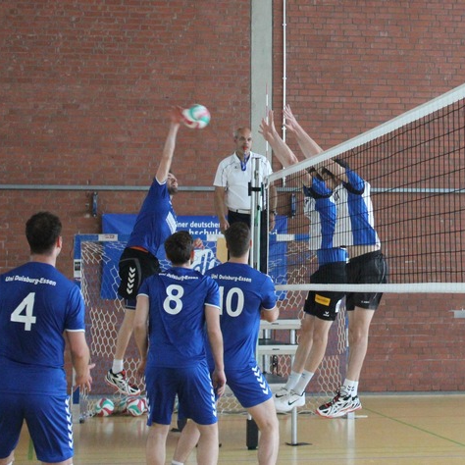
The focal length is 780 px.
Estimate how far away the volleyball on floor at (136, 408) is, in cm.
1070.3
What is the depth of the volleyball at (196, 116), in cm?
724.6
